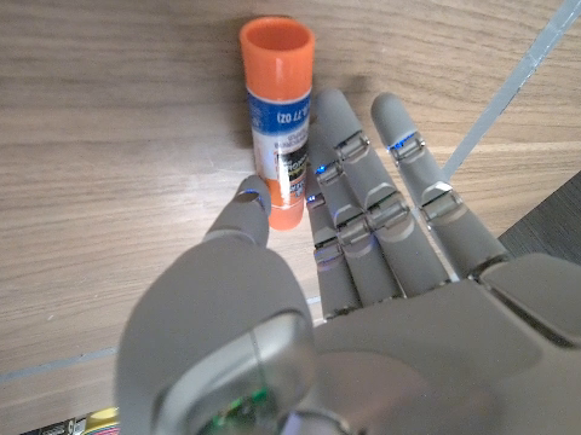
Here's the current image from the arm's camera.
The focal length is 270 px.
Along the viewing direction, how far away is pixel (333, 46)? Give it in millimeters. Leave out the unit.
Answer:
124
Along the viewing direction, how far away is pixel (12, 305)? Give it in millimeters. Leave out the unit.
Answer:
207
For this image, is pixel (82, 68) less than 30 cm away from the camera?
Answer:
yes
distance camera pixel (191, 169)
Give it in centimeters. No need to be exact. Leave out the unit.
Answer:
16
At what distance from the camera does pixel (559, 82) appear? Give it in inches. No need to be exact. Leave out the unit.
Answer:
7
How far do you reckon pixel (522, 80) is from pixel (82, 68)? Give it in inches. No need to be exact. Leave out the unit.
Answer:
9
